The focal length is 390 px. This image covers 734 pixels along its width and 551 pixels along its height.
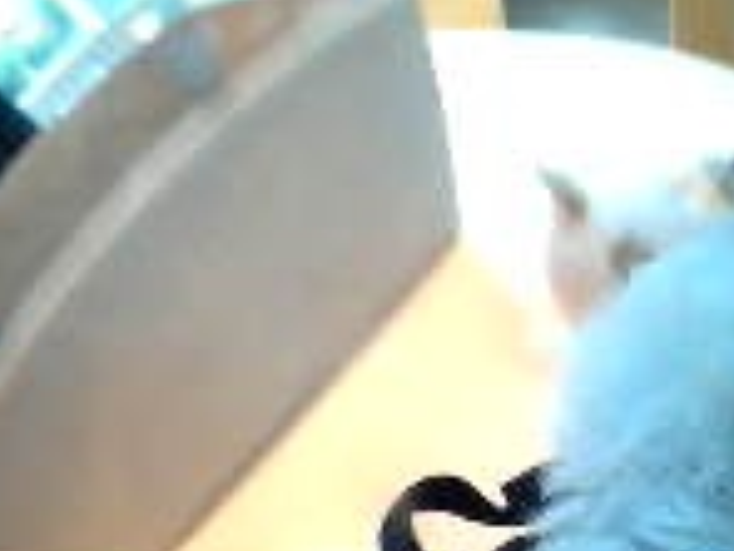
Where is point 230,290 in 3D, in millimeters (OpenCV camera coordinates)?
(-52, 5, 141)

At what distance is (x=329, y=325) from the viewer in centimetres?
20.8

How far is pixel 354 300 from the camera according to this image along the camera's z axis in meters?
0.215

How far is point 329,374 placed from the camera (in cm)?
23.5

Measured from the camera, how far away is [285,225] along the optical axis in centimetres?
15.0

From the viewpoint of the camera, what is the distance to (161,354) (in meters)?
0.126

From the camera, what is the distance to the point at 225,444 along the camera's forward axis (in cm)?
18.5

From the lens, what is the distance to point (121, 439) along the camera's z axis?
0.124m

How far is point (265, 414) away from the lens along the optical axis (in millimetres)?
201

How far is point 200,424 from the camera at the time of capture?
16.1cm
